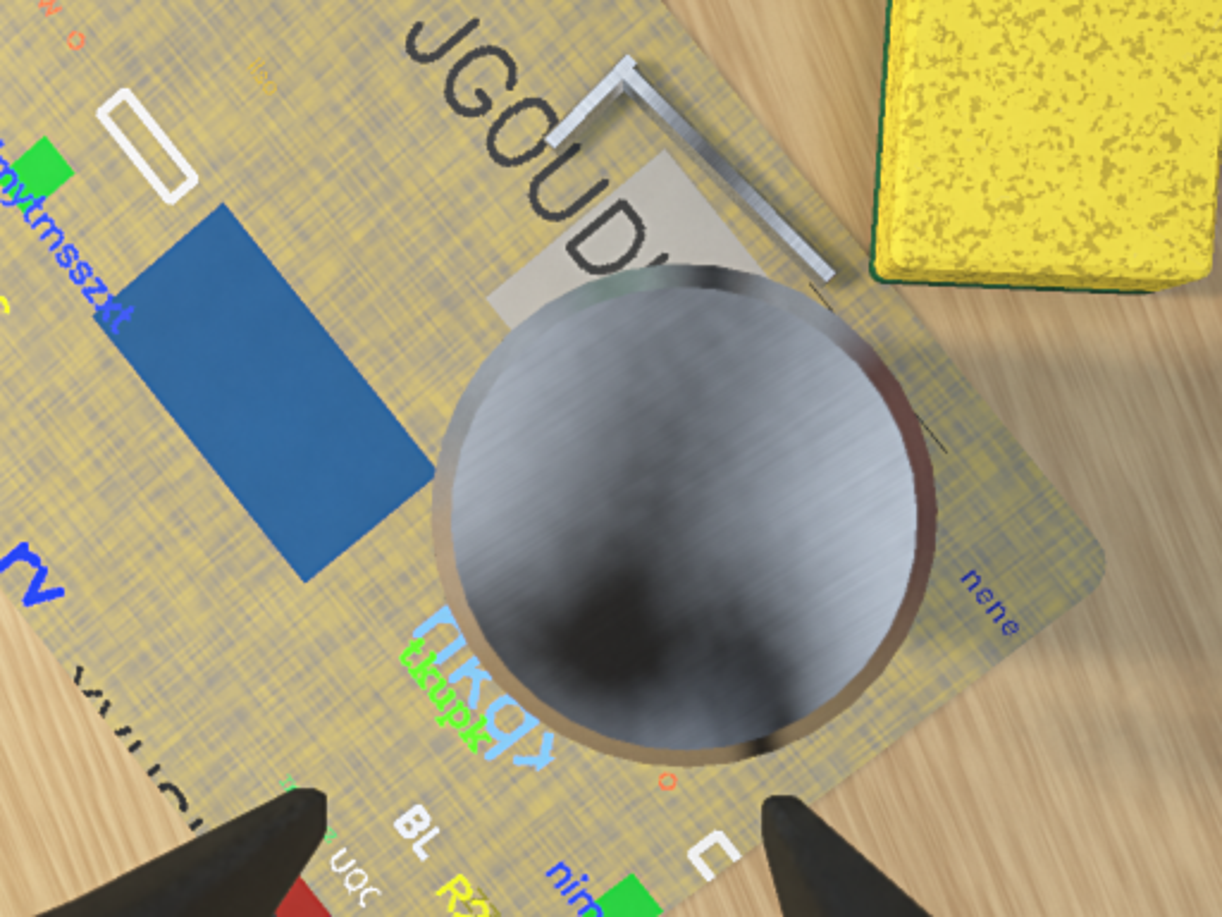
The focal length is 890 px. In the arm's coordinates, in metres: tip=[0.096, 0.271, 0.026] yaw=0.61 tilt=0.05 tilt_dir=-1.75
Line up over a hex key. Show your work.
Hex key: pixel (698, 154)
Spot straight below the gripper: (596, 649)
Gap right in the picture ≈ 0.026 m
Gap up in the picture ≈ 0.130 m
Picture right, in the arm's axes = (cos(yaw), sin(yaw)) = (cos(0.61), sin(0.61)) = (0.820, 0.573)
Picture up, in the arm's axes = (-sin(yaw), cos(yaw)) = (-0.573, 0.820)
Move = gap right × picture right + gap up × picture up = 0.026 × (0.820, 0.573) + 0.130 × (-0.573, 0.820) = (-0.053, 0.121) m
Goal = tip + move = (0.096, 0.271) + (-0.053, 0.121) = (0.043, 0.392) m
Length of the move = √((-0.053)² + 0.121²) = 0.132 m
Lined up already (within 0.02 m)? 0.132 ≥ 0.02, so no
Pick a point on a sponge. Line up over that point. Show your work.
Sponge: pixel (1048, 144)
Spot straight below the gripper: (596, 649)
Gap right in the picture ≈ 0.104 m
Gap up in the picture ≈ 0.125 m
Picture right, in the arm's axes = (cos(yaw), sin(yaw)) = (cos(0.61), sin(0.61)) = (0.820, 0.573)
Picture up, in the arm's axes = (-sin(yaw), cos(yaw)) = (-0.573, 0.820)
Move = gap right × picture right + gap up × picture up = 0.104 × (0.820, 0.573) + 0.125 × (-0.573, 0.820) = (0.014, 0.162) m
Goal = tip + move = (0.096, 0.271) + (0.014, 0.162) = (0.110, 0.433) m
Length of the move = √(0.014² + 0.162²) = 0.163 m
Lined up already (within 0.02 m)? 0.163 ≥ 0.02, so no
